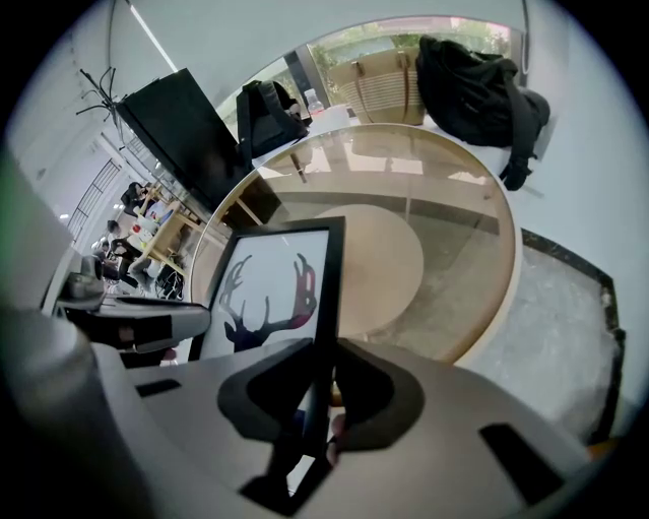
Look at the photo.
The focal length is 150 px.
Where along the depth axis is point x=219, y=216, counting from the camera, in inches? Approximately 14.5 inches.
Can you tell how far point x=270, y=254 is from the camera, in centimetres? Approximately 14.8 centimetres.
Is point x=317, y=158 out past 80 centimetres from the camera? Nope.
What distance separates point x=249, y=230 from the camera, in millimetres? Approximately 169 millimetres.
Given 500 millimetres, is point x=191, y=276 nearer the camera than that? Yep.
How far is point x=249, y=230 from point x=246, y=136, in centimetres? Approximately 78.0 centimetres.
